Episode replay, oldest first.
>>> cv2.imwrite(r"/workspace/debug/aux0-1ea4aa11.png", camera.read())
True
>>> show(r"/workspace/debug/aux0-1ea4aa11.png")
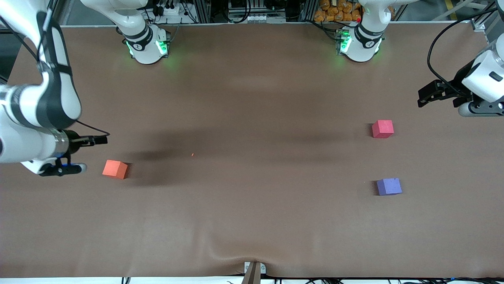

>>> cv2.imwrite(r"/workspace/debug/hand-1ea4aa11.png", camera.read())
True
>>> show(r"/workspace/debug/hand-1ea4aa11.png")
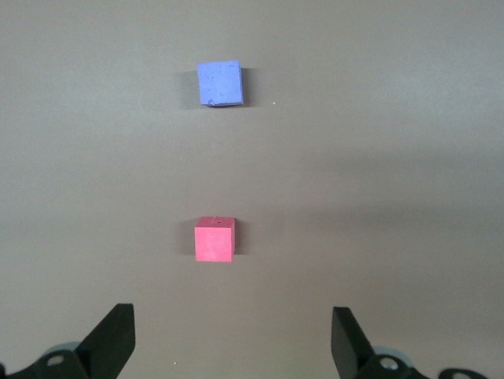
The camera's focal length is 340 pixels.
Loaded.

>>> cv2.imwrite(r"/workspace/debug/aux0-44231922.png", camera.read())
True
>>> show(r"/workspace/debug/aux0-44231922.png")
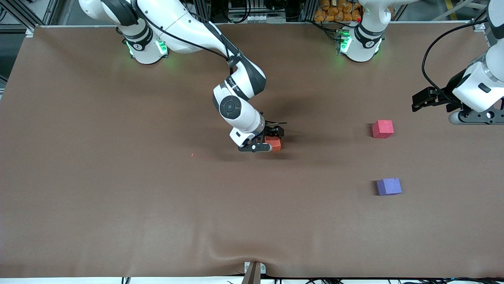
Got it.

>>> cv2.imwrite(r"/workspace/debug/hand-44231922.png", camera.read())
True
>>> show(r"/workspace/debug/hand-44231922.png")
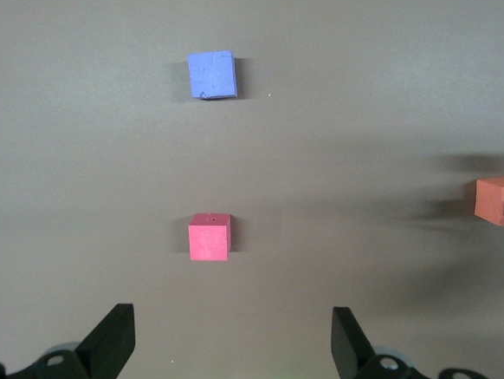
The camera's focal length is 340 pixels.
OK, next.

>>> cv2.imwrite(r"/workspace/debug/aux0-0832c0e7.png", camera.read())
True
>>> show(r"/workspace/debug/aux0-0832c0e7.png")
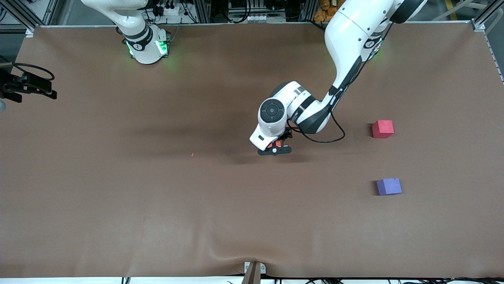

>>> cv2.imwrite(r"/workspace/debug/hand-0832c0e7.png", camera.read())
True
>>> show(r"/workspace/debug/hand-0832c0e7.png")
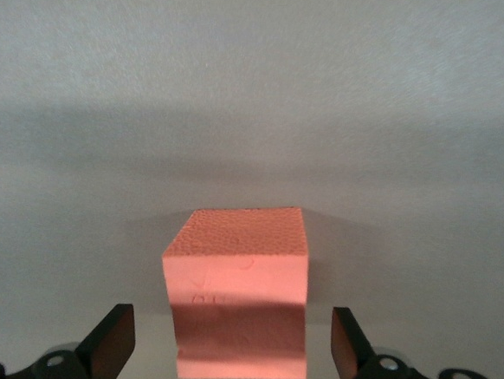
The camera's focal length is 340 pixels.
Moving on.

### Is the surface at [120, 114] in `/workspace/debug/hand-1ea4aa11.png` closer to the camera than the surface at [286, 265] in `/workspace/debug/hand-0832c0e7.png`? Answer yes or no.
no

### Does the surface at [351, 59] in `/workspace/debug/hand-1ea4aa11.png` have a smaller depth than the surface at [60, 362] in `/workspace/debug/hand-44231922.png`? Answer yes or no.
no

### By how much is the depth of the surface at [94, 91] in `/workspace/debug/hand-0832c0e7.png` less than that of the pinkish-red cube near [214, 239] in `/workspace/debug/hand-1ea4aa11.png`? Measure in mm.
365mm

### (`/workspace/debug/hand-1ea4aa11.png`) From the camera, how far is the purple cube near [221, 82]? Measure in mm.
495mm

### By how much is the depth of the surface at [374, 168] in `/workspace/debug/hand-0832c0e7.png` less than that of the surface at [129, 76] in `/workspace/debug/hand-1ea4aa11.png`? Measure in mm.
380mm

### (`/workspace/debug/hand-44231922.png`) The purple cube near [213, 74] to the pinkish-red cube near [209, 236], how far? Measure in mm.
240mm

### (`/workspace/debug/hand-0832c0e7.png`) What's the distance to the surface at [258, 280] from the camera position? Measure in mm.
130mm

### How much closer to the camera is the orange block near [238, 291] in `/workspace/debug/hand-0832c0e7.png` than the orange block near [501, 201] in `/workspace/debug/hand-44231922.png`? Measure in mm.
370mm

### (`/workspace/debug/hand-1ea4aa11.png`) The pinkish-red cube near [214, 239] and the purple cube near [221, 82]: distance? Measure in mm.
242mm

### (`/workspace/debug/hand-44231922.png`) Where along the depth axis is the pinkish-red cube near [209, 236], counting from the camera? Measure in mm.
524mm

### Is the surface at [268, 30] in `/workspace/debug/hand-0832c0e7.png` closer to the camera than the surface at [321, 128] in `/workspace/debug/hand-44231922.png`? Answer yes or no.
yes

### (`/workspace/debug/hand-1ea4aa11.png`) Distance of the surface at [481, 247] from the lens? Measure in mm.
592mm

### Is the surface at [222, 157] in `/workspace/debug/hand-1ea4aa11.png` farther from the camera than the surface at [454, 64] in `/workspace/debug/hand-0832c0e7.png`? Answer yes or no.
yes

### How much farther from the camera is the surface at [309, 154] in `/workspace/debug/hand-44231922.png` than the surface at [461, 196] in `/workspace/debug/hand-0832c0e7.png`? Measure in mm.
377mm

